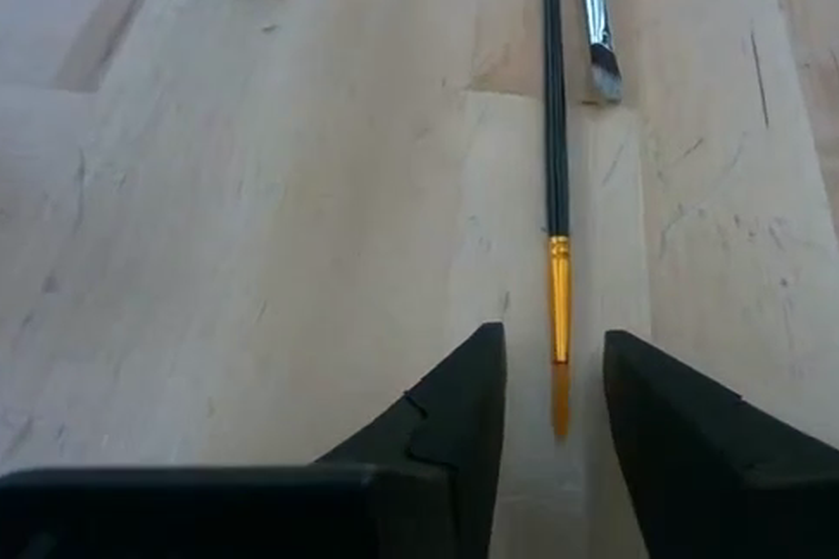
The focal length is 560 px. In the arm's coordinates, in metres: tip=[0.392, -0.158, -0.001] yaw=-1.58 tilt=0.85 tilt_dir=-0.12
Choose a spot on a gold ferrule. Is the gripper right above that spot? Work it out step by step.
Gold ferrule: at (556, 292)
Spot straight below the gripper: (555, 351)
Offset right in the image ≈ -0.003 m
Offset up in the image ≈ 0.005 m
Image right, in the arm's axes = (cos(yaw), sin(yaw)) = (cos(-1.58), sin(-1.58)) = (-0.009, -1.000)
Image up, in the arm's axes = (-sin(yaw), cos(yaw)) = (1.000, -0.009)
Move = offset right × image right + offset up × image up = -0.003 × (-0.009, -1.000) + 0.005 × (1.000, -0.009) = (0.005, 0.003) m
Goal = tip + move = (0.392, -0.158) + (0.005, 0.003) = (0.397, -0.155) m
Length of the move = √(0.005² + 0.003²) = 0.006 m
Lined up (within 0.02 m)? 0.006 < 0.02, so yes
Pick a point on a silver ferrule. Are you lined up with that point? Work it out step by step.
Silver ferrule: at (594, 7)
Spot straight below the gripper: (555, 351)
Offset right in the image ≈ 0.007 m
Offset up in the image ≈ 0.072 m
Image right, in the arm's axes = (cos(yaw), sin(yaw)) = (cos(-1.58), sin(-1.58)) = (-0.009, -1.000)
Image up, in the arm's axes = (-sin(yaw), cos(yaw)) = (1.000, -0.009)
Move = offset right × image right + offset up × image up = 0.007 × (-0.009, -1.000) + 0.072 × (1.000, -0.009) = (0.072, -0.008) m
Goal = tip + move = (0.392, -0.158) + (0.072, -0.008) = (0.464, -0.166) m
Length of the move = √(0.072² + (-0.008)²) = 0.072 m
Lined up (within 0.02 m)? 0.072 ≥ 0.02, so no
